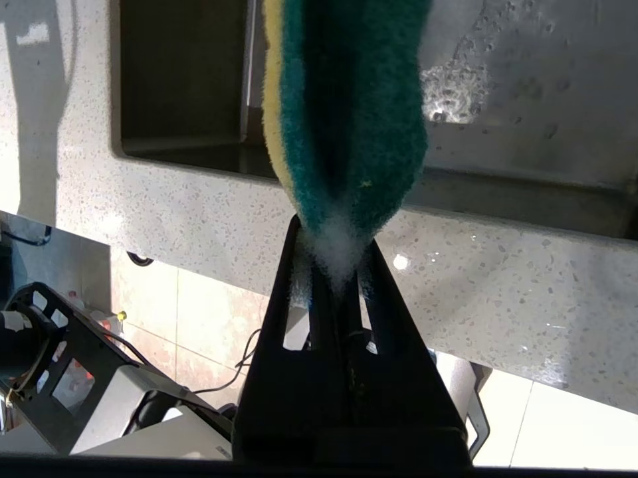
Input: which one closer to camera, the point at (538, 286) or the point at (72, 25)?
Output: The point at (538, 286).
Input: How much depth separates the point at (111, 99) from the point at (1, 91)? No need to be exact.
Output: ~9 cm.
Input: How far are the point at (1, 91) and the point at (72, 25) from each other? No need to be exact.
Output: ~16 cm.
